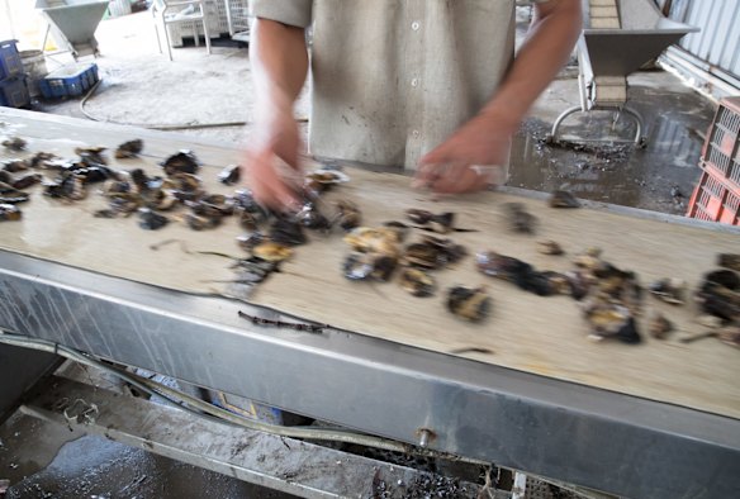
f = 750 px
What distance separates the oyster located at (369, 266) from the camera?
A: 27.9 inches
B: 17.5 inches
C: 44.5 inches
C
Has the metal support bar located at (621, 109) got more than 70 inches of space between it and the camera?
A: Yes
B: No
A
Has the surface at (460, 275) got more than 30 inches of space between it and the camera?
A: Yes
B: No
A
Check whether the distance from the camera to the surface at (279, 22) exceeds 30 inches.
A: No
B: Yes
B
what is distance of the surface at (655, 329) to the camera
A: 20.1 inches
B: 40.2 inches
B
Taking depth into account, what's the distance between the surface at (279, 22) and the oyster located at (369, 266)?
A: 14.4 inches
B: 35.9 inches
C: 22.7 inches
C
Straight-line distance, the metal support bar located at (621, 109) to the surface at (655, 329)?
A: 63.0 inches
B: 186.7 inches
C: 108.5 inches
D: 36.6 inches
C
